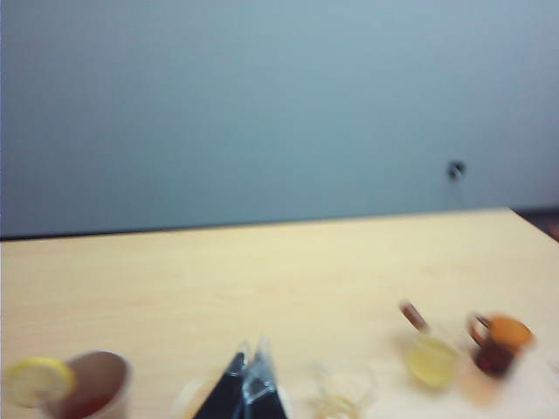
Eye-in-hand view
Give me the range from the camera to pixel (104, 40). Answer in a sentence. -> From the viewpoint of this photo, pixel (104, 40) is 1.53 metres away.
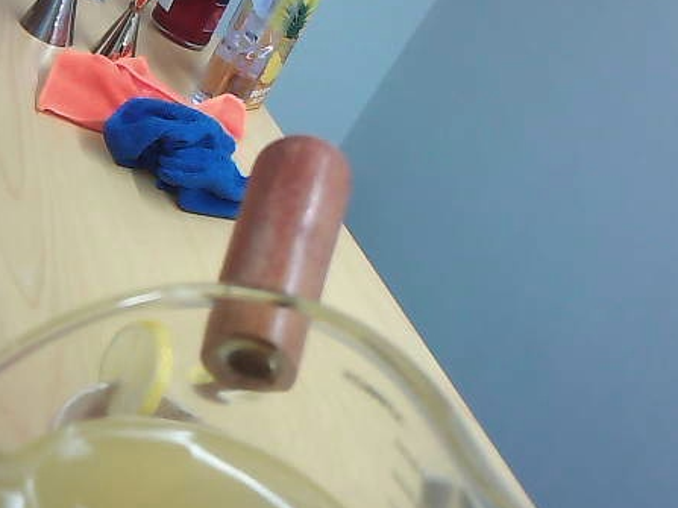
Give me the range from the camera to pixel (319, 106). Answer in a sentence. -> From the viewpoint of this photo, pixel (319, 106) is 2.45 metres away.
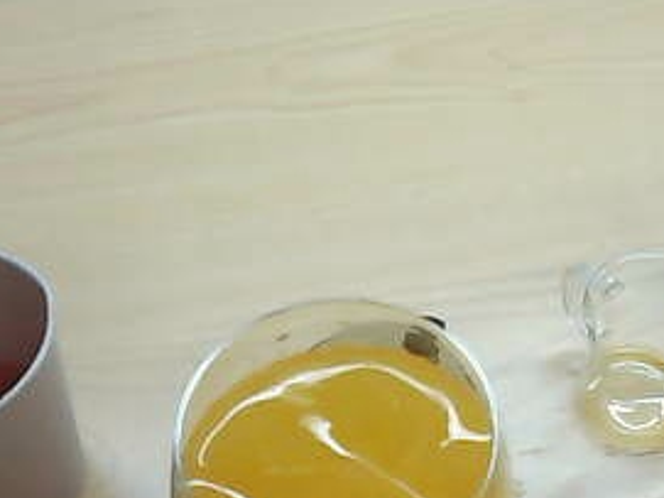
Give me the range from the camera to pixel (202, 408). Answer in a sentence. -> From the viewpoint of this photo, pixel (202, 408) is 0.24 metres away.
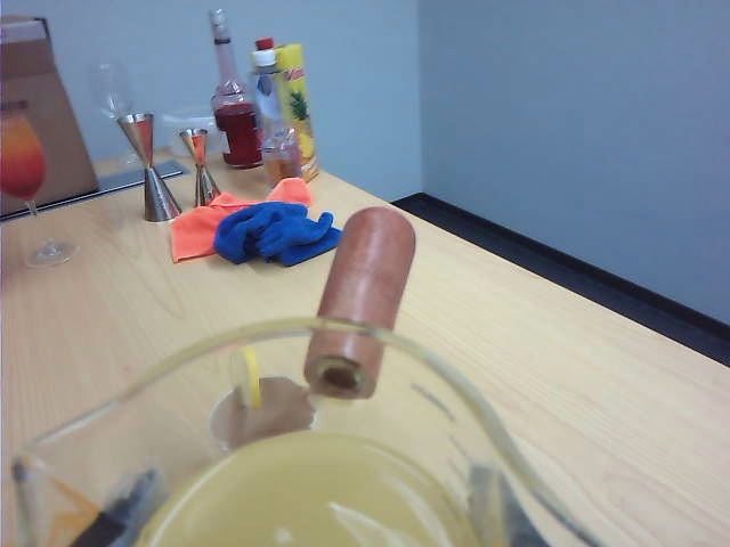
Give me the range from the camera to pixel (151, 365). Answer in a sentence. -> From the viewpoint of this photo, pixel (151, 365) is 0.54 metres away.
